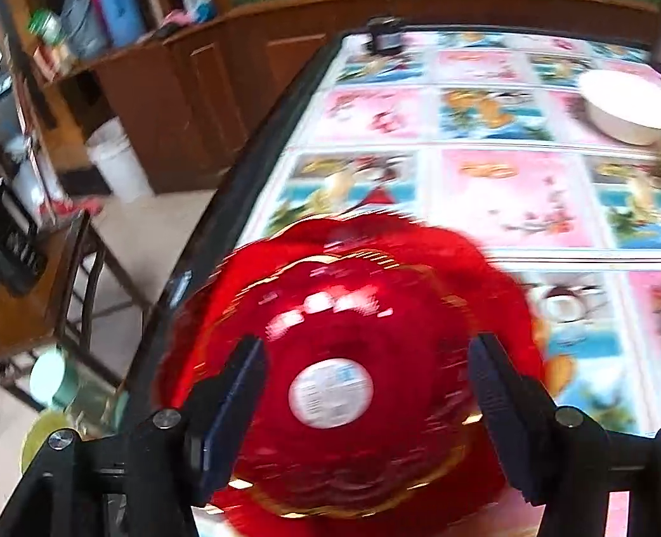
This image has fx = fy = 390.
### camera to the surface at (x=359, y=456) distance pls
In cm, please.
approximately 17.7 cm

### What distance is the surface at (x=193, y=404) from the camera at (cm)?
approximately 8.4 cm

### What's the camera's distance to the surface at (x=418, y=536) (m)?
approximately 0.125 m

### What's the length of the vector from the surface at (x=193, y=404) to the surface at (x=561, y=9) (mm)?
approximately 1456 mm

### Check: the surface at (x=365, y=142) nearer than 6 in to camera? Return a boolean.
false

